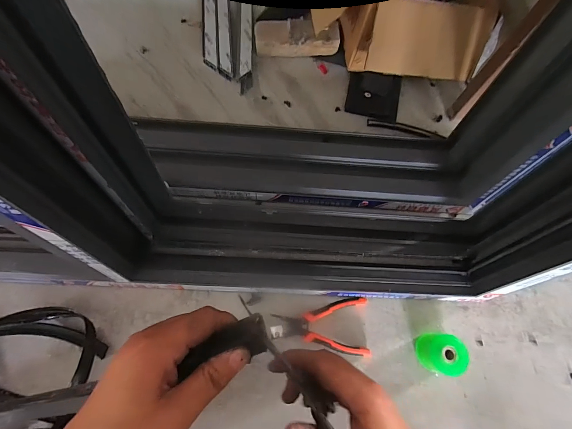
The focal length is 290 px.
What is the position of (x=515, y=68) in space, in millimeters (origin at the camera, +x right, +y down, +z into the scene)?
(336, -213, 427)

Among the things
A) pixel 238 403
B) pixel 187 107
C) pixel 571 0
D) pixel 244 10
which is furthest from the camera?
pixel 244 10

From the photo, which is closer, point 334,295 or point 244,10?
point 334,295

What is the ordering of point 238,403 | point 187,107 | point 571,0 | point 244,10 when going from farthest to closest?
point 244,10 > point 187,107 > point 238,403 > point 571,0

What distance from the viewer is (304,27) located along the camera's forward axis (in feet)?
2.240

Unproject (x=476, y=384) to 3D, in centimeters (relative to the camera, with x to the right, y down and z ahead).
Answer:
(32.3, 28.7, 49.4)

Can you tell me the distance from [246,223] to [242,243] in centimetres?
3.5

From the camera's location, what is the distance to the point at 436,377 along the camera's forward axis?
0.495 m

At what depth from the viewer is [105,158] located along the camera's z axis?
0.350m

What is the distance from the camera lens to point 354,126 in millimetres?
651

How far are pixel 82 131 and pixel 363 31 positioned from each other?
53.9cm

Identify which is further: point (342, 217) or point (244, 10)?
point (244, 10)

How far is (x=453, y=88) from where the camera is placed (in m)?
0.703

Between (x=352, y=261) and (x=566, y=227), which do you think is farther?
(x=352, y=261)

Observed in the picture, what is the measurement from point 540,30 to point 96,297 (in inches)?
30.51

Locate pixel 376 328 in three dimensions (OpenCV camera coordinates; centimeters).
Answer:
(16.0, 20.0, 51.3)

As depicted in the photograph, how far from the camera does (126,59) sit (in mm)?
682

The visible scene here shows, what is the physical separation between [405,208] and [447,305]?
19.3 cm

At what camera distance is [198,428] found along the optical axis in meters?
0.453

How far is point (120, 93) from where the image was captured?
642 millimetres

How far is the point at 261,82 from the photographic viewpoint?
2.248 feet

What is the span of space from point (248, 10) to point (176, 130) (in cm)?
40.1

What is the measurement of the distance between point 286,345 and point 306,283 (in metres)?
0.105
